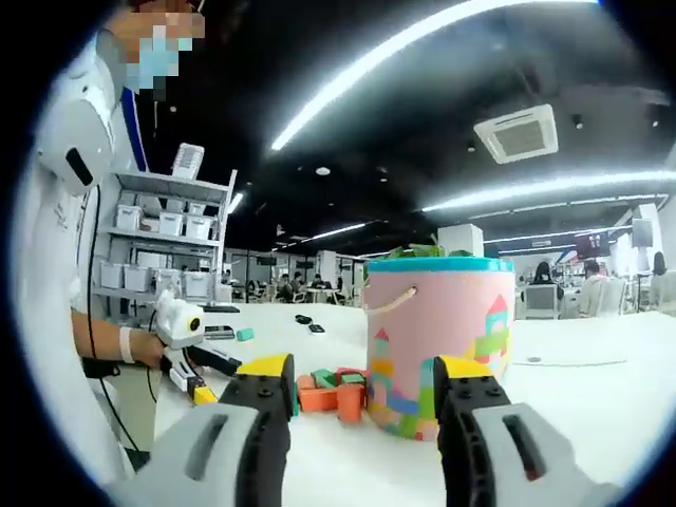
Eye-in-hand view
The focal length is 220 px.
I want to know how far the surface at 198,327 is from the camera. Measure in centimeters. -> approx. 26.5cm
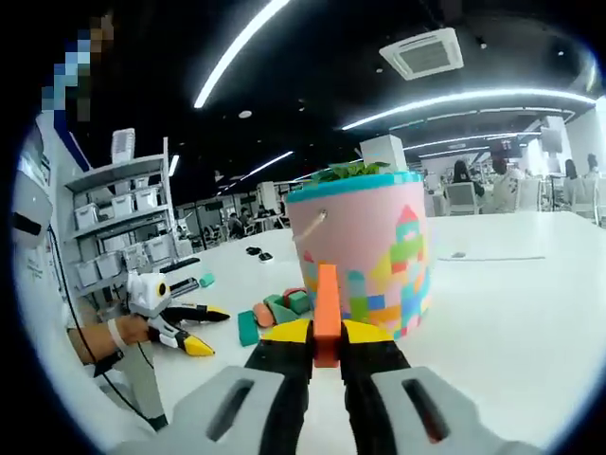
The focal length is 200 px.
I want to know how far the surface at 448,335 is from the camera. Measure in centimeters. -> approx. 18.5cm
